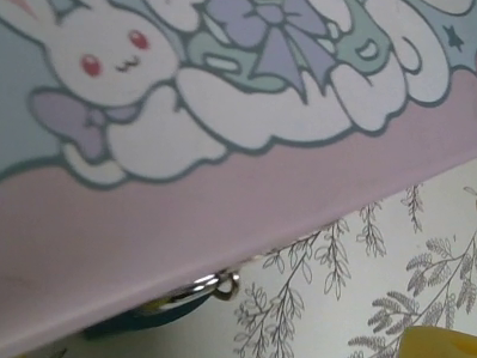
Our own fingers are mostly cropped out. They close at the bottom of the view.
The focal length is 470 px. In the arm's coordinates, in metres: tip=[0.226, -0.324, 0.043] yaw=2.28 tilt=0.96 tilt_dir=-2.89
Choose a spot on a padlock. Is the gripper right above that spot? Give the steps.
Padlock: at (157, 314)
Spot straight below the gripper: (151, 353)
Offset right in the picture: about 0.001 m
Offset up in the picture: about 0.010 m
Picture right, in the arm's axes = (cos(yaw), sin(yaw)) = (cos(2.28), sin(2.28)) = (-0.651, 0.759)
Picture up, in the arm's axes = (-sin(yaw), cos(yaw)) = (-0.759, -0.651)
Move = offset right * picture right + offset up * picture up = 0.001 * (-0.651, 0.759) + 0.010 * (-0.759, -0.651) = (-0.008, -0.006) m
Target = tip + move = (0.226, -0.324) + (-0.008, -0.006) = (0.218, -0.330) m
Distance to move = sqrt((-0.008)^2 + (-0.006)^2) = 0.010 m
Lined up (within 0.02 m)? 0.010 < 0.02, so yes
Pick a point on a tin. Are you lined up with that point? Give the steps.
Tin: at (175, 47)
Spot straight below the gripper: (151, 353)
Offset right in the picture: about -0.030 m, after correcting for the viewing angle (in raw pixels, the point is right of the landing spot)
Offset up in the picture: about 0.035 m
Picture right, in the arm's axes = (cos(yaw), sin(yaw)) = (cos(2.28), sin(2.28)) = (-0.651, 0.759)
Picture up, in the arm's axes = (-sin(yaw), cos(yaw)) = (-0.759, -0.651)
Move = offset right * picture right + offset up * picture up = -0.030 * (-0.651, 0.759) + 0.035 * (-0.759, -0.651) = (-0.007, -0.046) m
Target = tip + move = (0.226, -0.324) + (-0.007, -0.046) = (0.219, -0.370) m
Distance to move = sqrt((-0.007)^2 + (-0.046)^2) = 0.047 m
Lined up (within 0.02 m)? 0.047 >= 0.02, so no
